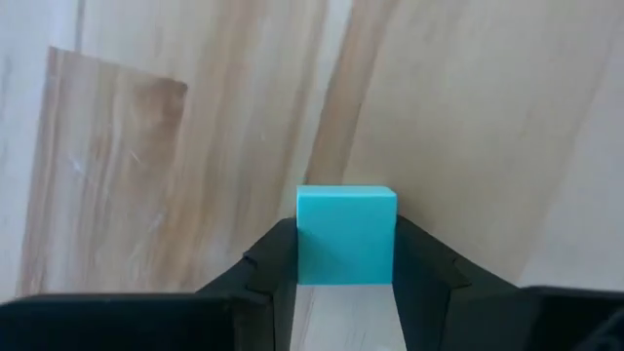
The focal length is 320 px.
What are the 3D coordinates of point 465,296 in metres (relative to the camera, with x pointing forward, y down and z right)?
(0.060, 0.023, 0.029)

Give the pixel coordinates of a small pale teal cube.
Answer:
(346, 234)

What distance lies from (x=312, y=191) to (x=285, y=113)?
0.025 m

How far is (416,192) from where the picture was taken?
100 millimetres

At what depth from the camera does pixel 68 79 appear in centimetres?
9.0

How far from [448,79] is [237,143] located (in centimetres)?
6.6

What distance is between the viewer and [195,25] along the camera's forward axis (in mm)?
89

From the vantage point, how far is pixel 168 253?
0.101 meters

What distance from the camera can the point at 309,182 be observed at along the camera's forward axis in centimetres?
9.8

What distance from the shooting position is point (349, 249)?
90 mm

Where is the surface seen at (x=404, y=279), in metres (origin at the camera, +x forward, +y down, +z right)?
(0.084, 0.027, 0.024)

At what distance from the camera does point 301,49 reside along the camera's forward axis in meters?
0.091

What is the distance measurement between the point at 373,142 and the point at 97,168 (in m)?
0.085

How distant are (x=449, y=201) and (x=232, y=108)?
7.3 cm

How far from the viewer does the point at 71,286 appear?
4.04 inches
